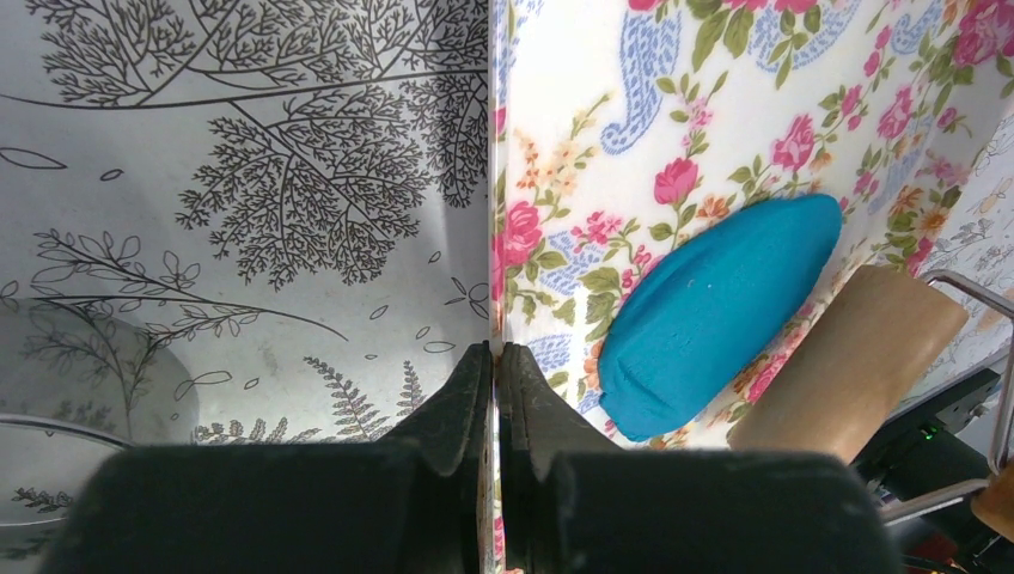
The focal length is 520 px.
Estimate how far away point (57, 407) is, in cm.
9.3
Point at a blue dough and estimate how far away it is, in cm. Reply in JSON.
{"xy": [702, 316], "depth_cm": 18.6}
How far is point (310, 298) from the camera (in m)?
0.128
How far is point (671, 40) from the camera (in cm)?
12.6
